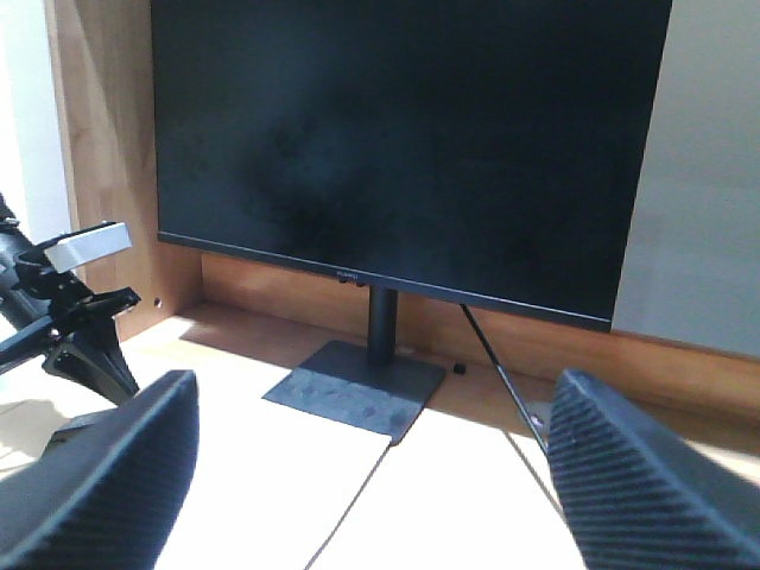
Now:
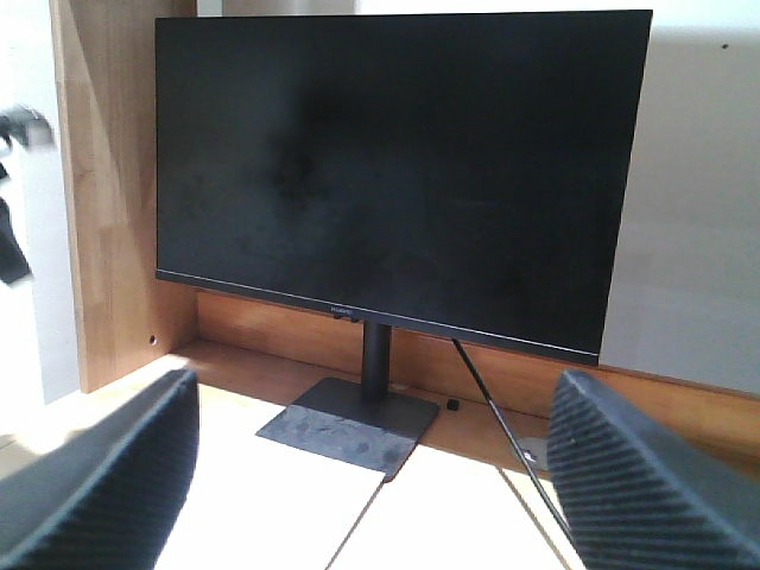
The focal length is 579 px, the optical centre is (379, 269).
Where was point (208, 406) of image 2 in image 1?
[214, 370]
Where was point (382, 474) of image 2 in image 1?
[389, 438]
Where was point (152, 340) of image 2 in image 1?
[157, 302]
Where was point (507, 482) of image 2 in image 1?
[514, 447]
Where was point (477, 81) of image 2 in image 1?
[490, 33]
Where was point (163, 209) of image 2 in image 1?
[163, 170]
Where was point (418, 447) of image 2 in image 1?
[425, 410]
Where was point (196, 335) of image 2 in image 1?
[201, 297]
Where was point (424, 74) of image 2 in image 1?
[433, 25]
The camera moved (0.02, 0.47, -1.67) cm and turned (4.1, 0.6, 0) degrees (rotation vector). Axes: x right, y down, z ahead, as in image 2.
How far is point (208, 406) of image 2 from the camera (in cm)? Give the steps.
Match in image 1: (214, 370)
Lens distortion: small
With the camera's turn undone = (214, 370) rotated by (-4.1, -0.6, 0) degrees = (205, 414)
Parallax in y = 414 - 406 = 8 px, too small to triangulate
Depth by eye ~ 74.9 cm
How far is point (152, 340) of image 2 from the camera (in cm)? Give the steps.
Match in image 1: (157, 302)
Lens distortion: small
With the camera's turn undone = (157, 302) rotated by (-4.1, -0.6, 0) degrees = (149, 344)
Parallax in y = 344 - 340 = 4 px, too small to triangulate
Depth by eye ~ 85.2 cm
